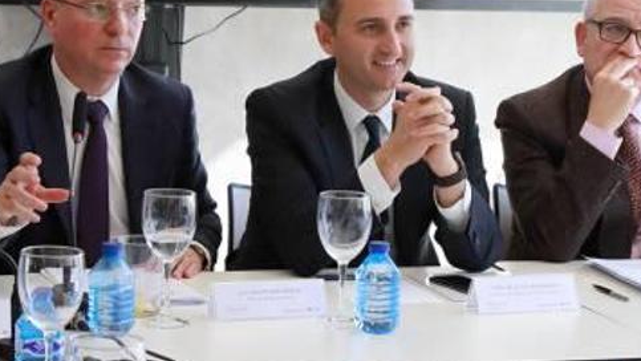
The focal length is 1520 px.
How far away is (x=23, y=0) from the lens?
14.8ft

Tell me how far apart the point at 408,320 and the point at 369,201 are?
0.73 feet

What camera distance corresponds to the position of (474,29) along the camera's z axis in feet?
18.0

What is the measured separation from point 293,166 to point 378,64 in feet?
0.96

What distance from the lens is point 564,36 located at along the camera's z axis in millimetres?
5583

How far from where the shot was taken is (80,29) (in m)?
3.23

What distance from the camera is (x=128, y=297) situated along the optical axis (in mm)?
2456

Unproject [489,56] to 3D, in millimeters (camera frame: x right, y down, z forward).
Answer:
(607, -449, 5516)

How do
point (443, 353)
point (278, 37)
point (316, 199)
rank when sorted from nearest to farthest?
point (443, 353) < point (316, 199) < point (278, 37)

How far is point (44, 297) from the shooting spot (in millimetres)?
2113

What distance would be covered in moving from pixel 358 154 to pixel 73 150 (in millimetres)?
617

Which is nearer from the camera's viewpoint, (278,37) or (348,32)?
(348,32)

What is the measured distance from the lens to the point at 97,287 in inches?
96.3

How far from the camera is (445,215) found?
3112 mm

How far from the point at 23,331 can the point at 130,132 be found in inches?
45.7

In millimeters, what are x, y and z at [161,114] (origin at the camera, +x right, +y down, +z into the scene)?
(-353, -146, 3352)

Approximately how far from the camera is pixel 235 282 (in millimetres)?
2839

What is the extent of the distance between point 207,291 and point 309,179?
421 mm

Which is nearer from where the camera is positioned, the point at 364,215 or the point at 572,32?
the point at 364,215

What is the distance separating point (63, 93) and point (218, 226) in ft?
1.48

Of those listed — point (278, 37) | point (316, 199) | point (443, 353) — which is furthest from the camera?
point (278, 37)

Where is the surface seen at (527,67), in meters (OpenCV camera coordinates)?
(0.75, -0.41, 5.57)

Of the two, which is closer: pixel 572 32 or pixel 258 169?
pixel 258 169
